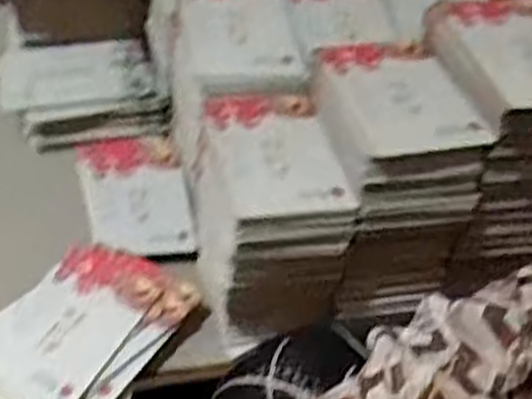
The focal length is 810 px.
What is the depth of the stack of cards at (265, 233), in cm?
65.7
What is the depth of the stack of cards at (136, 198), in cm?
76.3
